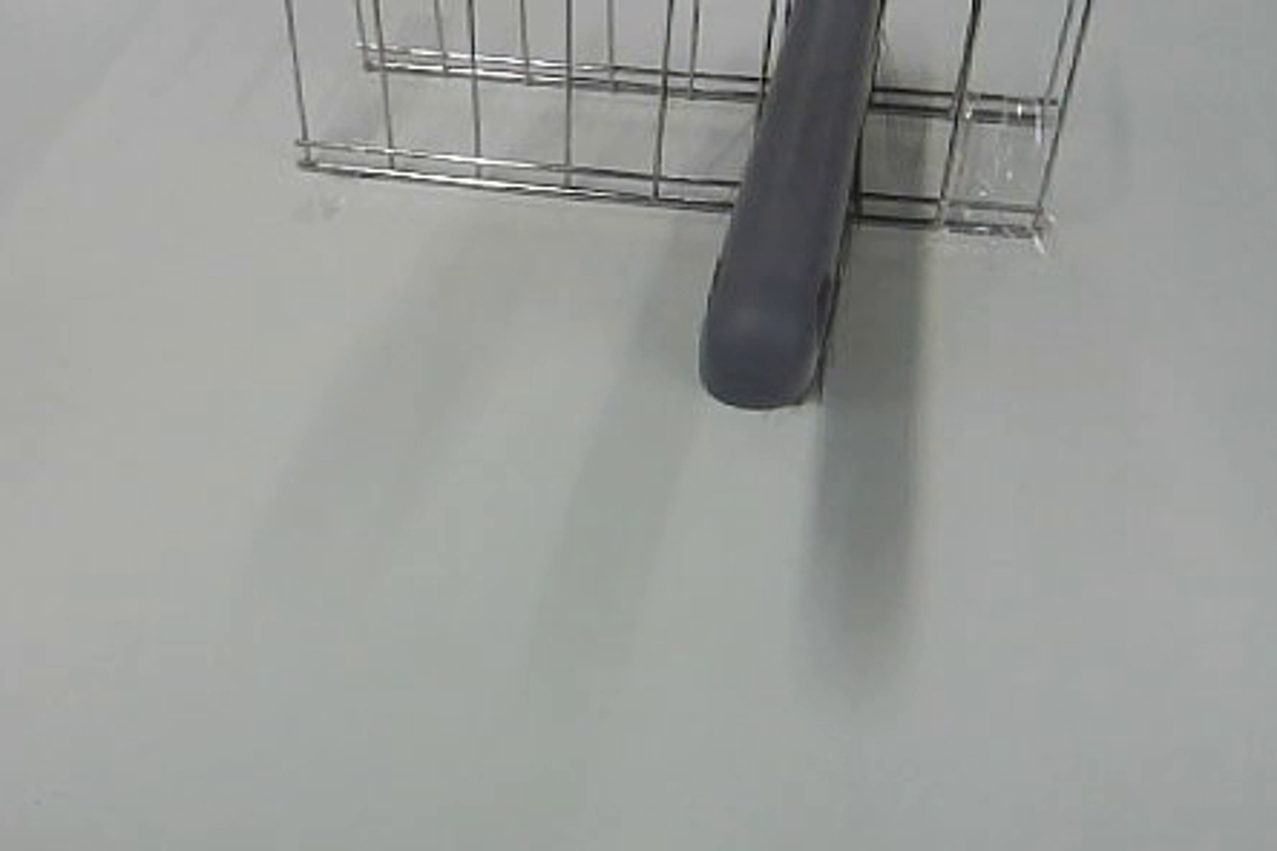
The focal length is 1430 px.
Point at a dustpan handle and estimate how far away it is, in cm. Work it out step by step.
Position in the image: (775, 274)
Edges: (739, 189), (846, 211)
Apparent span = sqrt((846 - 739)**2 + (211 - 189)**2) = 109 px
Actual span ~ 2.7 cm
Depth = focal length * actual span / apparent span = 1430 * 2.7 / 109 = 35.4 cm
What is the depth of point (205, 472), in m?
0.482
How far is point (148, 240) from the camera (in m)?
0.563
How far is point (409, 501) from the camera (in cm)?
47.1
